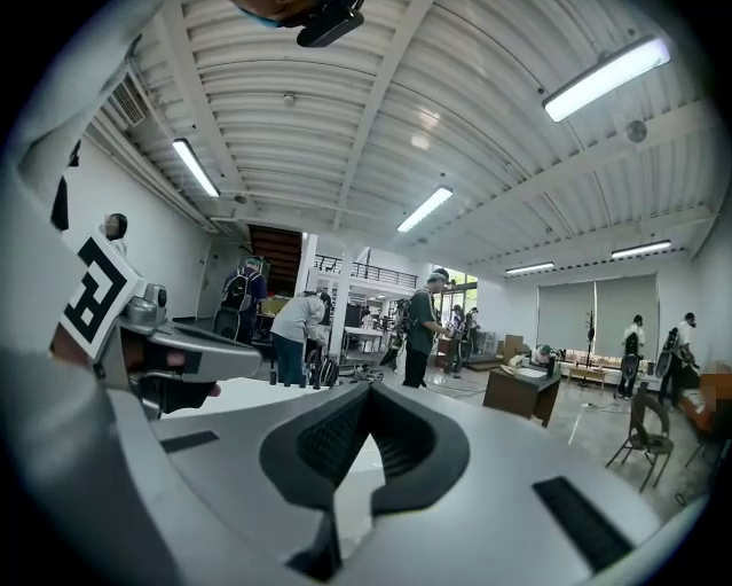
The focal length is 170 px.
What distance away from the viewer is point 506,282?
4125 mm

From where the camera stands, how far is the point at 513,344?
374.0 centimetres

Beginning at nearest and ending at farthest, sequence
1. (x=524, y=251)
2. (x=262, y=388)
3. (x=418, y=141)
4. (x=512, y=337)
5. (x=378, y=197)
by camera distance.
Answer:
(x=262, y=388) < (x=418, y=141) < (x=378, y=197) < (x=524, y=251) < (x=512, y=337)

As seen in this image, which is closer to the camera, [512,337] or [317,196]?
[317,196]

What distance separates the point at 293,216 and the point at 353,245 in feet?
4.443

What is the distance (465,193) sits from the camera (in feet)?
6.692

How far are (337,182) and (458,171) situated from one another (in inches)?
64.61

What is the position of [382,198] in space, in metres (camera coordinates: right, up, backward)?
(0.247, 1.473, -2.520)

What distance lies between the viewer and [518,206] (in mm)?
1924

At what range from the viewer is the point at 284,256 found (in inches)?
152.91

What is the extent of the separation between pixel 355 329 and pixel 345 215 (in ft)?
7.305

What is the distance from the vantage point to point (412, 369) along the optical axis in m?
1.730

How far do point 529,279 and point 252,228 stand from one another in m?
7.082

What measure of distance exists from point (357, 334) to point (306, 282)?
164.2cm

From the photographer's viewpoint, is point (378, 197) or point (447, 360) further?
point (447, 360)

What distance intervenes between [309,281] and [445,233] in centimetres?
304.5

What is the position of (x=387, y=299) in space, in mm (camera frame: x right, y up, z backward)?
(564, -180, -4457)

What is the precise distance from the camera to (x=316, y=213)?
312.1 centimetres

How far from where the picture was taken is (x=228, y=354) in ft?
0.383

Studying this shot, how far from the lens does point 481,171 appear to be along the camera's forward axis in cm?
161.1

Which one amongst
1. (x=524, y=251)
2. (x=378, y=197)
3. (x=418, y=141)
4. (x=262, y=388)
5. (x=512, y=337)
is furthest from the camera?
(x=512, y=337)

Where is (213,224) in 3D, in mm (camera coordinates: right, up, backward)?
(-3398, 1543, -3006)

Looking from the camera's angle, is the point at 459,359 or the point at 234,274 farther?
the point at 459,359
